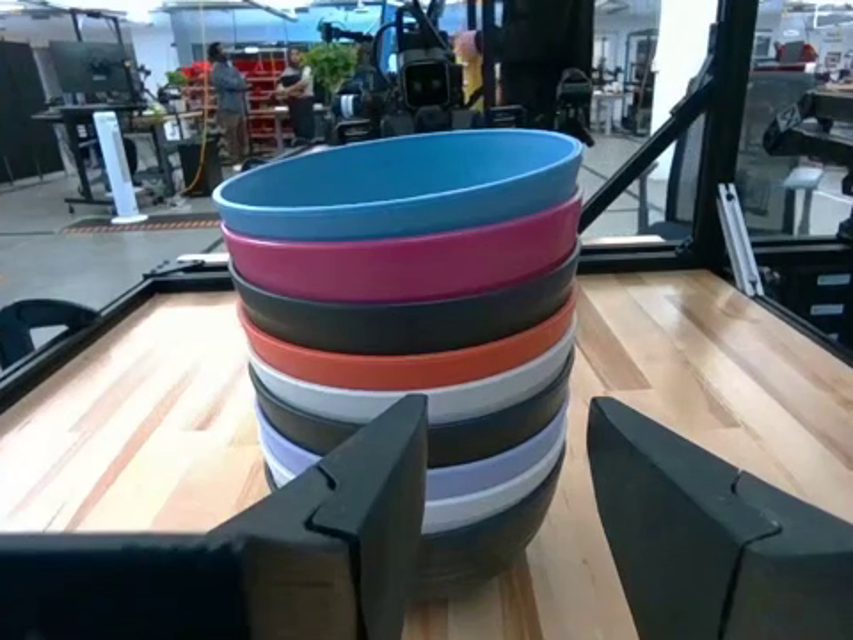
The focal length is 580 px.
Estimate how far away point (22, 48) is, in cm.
509.0
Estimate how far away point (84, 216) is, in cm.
497.4
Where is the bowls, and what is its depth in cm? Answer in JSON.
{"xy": [409, 338], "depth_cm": 18.9}
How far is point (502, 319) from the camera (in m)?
0.196
